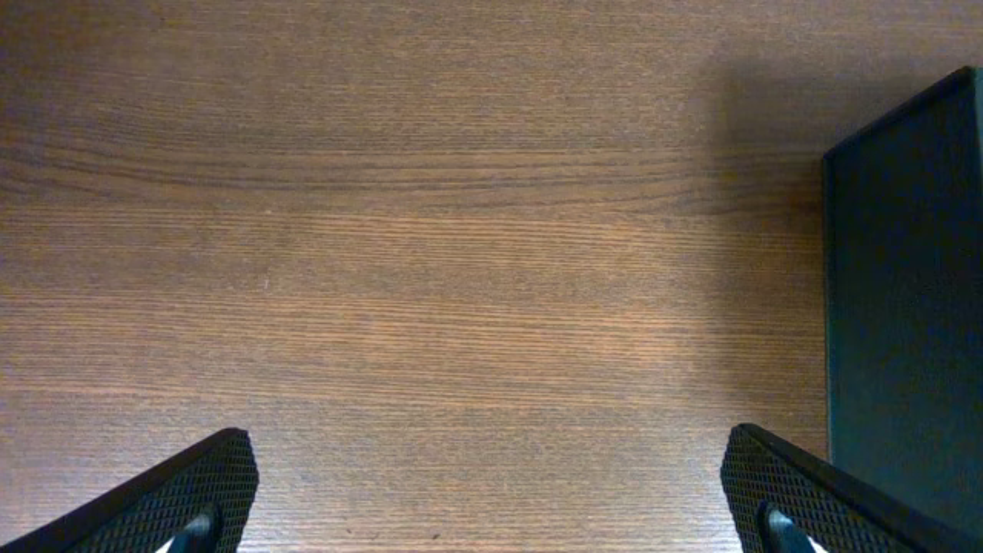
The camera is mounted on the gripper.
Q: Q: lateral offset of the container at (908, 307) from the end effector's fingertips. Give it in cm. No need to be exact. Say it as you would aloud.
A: right: seventeen centimetres
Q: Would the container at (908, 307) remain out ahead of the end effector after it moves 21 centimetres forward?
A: no
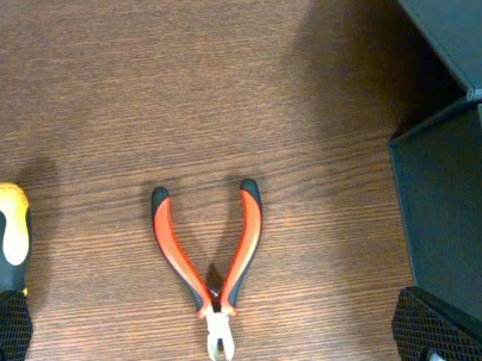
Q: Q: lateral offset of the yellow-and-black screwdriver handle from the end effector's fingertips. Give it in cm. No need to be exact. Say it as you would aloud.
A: left: twelve centimetres
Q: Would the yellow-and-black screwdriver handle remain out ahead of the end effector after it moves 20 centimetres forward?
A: no
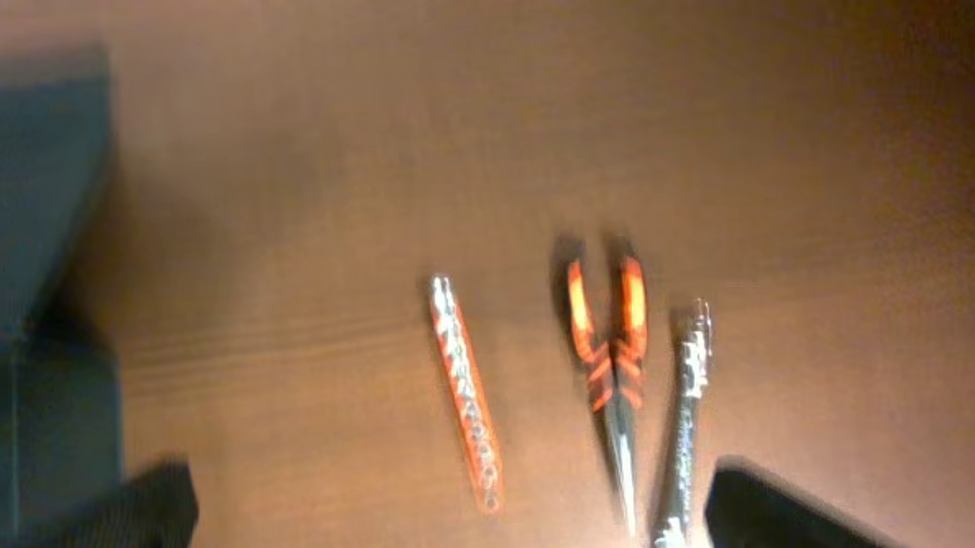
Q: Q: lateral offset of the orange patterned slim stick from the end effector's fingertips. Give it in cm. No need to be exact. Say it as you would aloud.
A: right: one centimetre
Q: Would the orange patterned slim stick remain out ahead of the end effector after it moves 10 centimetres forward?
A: yes
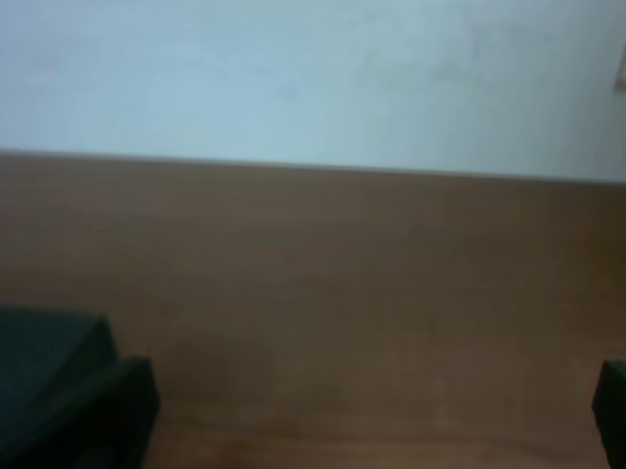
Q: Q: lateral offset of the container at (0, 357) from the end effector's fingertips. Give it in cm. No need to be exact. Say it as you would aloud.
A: left: seventeen centimetres
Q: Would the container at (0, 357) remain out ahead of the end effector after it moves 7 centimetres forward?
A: yes
